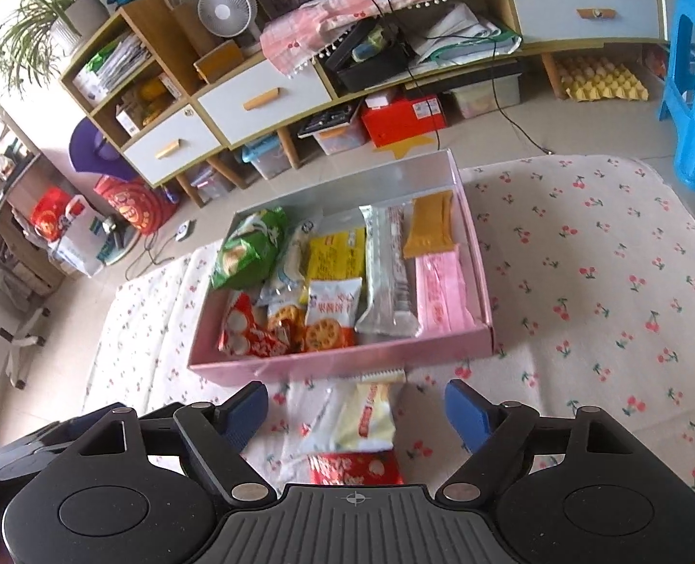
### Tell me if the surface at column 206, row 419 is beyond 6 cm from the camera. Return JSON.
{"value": true}

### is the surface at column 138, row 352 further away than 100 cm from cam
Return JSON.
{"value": false}

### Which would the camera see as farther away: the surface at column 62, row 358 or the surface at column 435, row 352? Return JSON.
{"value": "surface at column 62, row 358"}

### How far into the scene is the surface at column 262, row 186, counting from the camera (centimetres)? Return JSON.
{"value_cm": 119.4}

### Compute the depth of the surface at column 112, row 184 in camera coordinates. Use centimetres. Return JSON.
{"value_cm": 121.8}

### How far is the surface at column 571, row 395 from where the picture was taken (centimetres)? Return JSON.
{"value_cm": 19.5}

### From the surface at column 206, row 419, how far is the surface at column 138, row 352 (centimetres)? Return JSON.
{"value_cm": 41.5}

